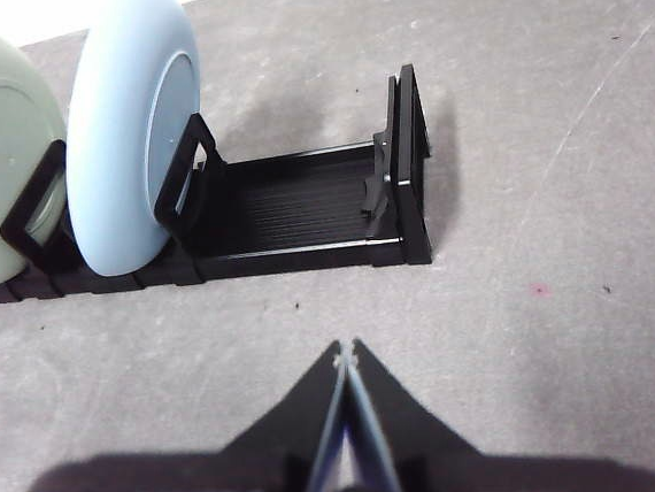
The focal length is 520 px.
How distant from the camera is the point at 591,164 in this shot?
357 mm

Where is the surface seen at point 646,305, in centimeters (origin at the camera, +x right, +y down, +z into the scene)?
(17.9, 3.3, 28.6)

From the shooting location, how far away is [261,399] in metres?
0.325

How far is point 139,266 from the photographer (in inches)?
14.58

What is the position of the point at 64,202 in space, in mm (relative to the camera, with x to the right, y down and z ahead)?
(-224, -37, 454)

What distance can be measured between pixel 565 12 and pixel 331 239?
0.315m

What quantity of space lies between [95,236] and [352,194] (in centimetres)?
18.7

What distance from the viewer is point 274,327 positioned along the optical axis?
0.357 metres

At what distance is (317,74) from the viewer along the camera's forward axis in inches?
21.10

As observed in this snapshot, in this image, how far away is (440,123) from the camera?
43.3 centimetres

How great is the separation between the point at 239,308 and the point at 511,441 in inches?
7.94

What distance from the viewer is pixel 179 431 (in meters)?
0.328

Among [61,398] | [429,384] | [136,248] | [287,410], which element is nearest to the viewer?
[287,410]

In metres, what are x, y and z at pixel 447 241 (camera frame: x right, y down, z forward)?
(0.083, -0.003, 0.356)

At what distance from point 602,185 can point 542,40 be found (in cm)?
18.2

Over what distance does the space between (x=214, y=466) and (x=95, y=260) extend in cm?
29.5

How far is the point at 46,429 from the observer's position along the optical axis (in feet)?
1.184

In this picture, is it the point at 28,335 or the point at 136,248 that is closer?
the point at 136,248

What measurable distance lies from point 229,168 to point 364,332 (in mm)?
201

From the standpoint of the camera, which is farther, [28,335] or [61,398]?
[28,335]

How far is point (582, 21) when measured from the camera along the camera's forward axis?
458 mm

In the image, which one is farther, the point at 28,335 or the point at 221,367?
the point at 28,335

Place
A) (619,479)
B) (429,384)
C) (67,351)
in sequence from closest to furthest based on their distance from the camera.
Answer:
(619,479), (429,384), (67,351)
